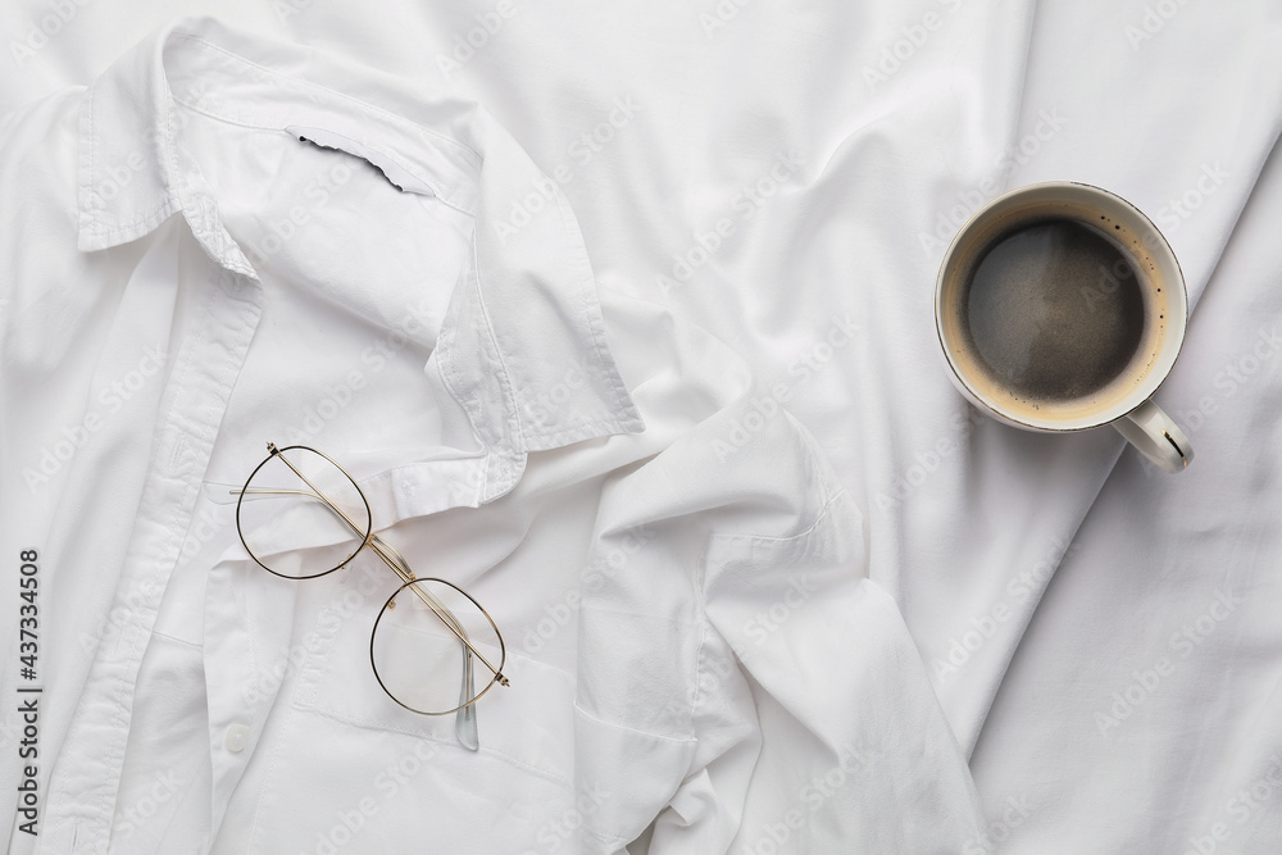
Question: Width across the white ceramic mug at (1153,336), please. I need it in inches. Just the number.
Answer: 4.9

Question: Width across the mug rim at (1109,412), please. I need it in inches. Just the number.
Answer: 3.7

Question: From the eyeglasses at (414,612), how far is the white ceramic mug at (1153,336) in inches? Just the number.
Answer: 12.2

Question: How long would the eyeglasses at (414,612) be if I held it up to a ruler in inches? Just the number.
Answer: 5.1

